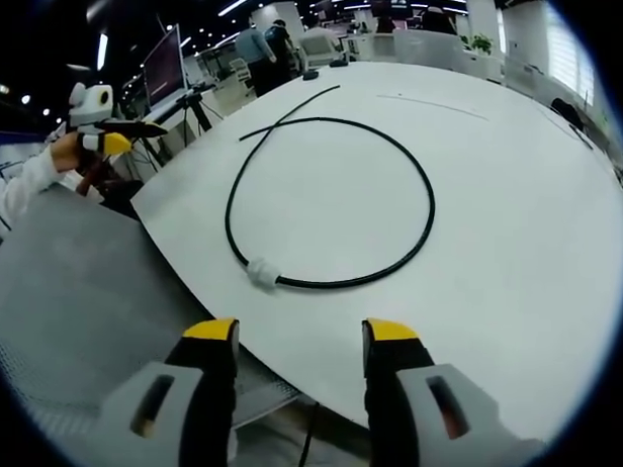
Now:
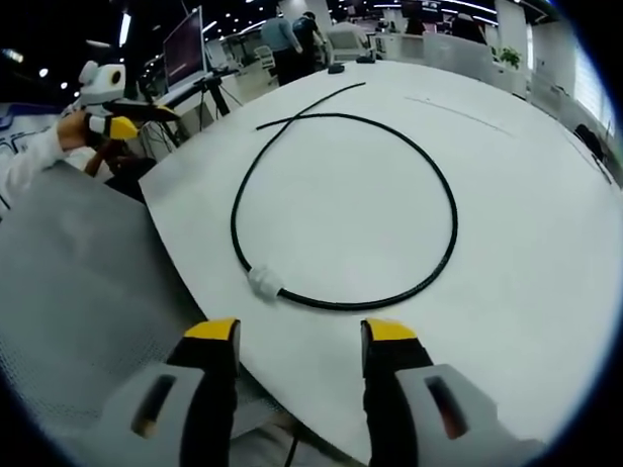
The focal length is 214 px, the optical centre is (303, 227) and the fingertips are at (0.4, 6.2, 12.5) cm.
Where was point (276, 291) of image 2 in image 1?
[274, 279]
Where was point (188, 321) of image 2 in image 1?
[190, 322]
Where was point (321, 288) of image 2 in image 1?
[314, 272]
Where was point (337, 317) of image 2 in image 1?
[332, 296]
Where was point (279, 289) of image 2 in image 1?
[277, 277]
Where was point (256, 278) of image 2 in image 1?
[254, 269]
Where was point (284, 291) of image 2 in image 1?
[282, 278]
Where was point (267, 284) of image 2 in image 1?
[265, 273]
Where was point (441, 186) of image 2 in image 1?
[418, 174]
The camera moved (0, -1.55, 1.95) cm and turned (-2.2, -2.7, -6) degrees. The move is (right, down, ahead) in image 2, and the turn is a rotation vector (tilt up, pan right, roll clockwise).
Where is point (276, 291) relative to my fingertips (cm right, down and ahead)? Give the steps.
In image 1: (274, 279)
Lens distortion: small
Without the rotation = (274, 279) rotated by (2.2, 2.7, 6) degrees = (280, 267)
Parallax in y = 267 − 291 = -24 px
Pixels from centre = 267 − 227 = 40 px
Depth = (focal length × move down − pixels from centre × move ahead) ÷ parallax = (214 × (-1.55) − 40 × 1.95) ÷ (-24) = (-331.7 − 78) ÷ (-24) = -409.7 ÷ (-24) = 17.1 cm
Right of the camera ≈ -2.3 cm
Down from the camera ≈ 5.3 cm
Offset = (right, down, depth) − fingertips = (-2.3, 5.3, 17.1) − (0.4, 6.2, 12.5) = (-2.7, -0.9, 4.6) cm
Would closing now pinch that exact spot? no
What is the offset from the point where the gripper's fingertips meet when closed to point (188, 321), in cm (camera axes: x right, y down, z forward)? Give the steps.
In image 1: (190, 322)
Lens distortion: too large to triangulate
Depth by eye ≈ 19.5 cm
Right of the camera ≈ -12.8 cm
Down from the camera ≈ 10.5 cm
Offset = (right, down, depth) − fingertips = (-12.8, 10.5, 19.5) − (0.4, 6.2, 12.5) = (-13.2, 4.3, 7.0) cm
Would closing now pinch that exact spot? no
